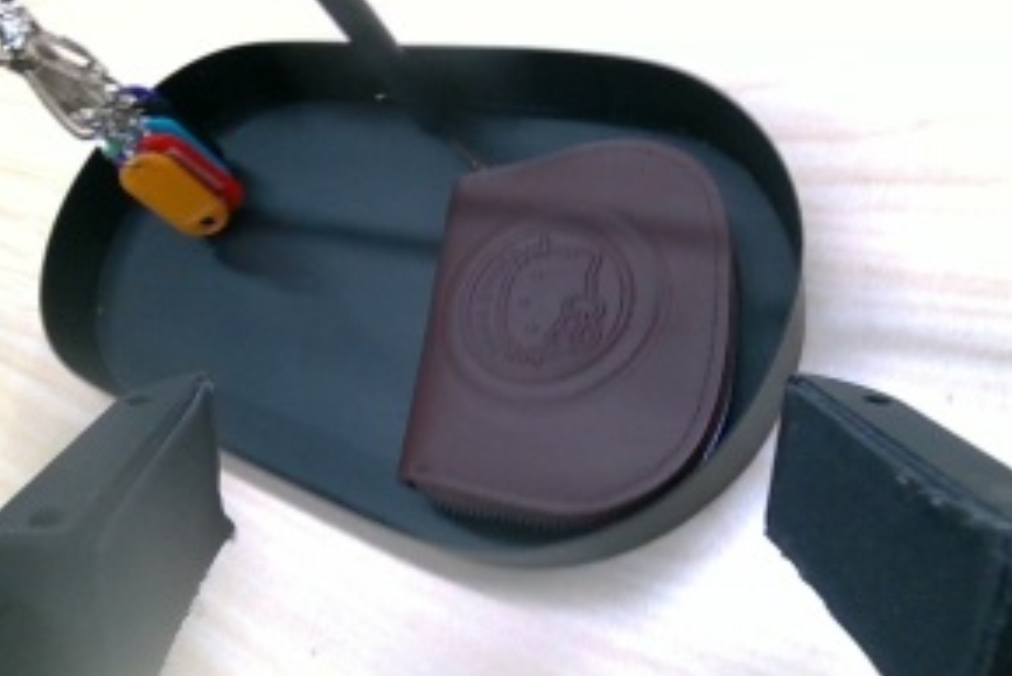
How wide is the brown leather pouch at 572,373 from the gripper's point of view? Roughly is fine.
Answer:
Approx. 3 inches
Which is nearest the camera out of the brown leather pouch at 572,373 and the black tray at 281,306?
Answer:
The brown leather pouch
